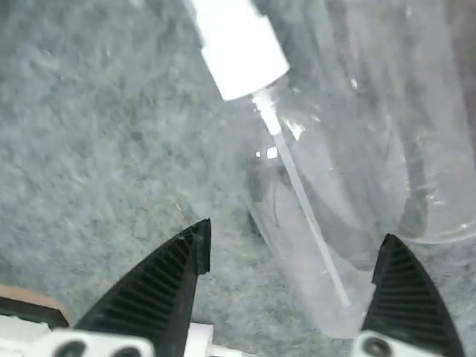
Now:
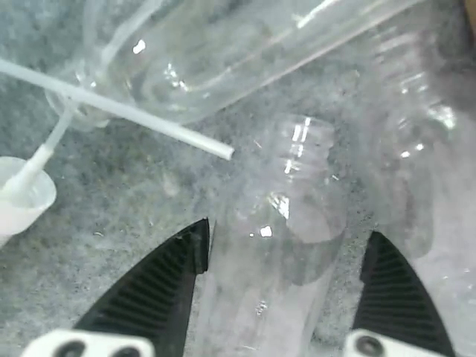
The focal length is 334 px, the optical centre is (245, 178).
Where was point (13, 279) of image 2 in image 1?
out of view
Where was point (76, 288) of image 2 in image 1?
[14, 114]
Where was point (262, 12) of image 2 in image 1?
out of view
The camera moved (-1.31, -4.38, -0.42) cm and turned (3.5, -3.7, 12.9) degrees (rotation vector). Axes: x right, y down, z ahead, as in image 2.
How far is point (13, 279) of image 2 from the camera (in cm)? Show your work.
In image 1: out of view, so can't triangulate
Depth ≈ 14.1 cm
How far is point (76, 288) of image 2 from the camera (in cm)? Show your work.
In image 1: (14, 114)
Lens distortion: small
Corrected for the turn = (14, 114) rotated by (-3.5, 3.7, -12.9) degrees = (40, 185)
Disparity in y = 185 − 288 = -103 px
Pixels from centre = 185 − 178 = 7 px
Depth = (focal length × move down − pixels from centre × move ahead) ÷ disparity = (334 × (-4.38) − 7 × (-0.42)) ÷ (-103) = (-1462.92 − (-2.94)) ÷ (-103) = -1459.98 ÷ (-103) = 14.2 cm
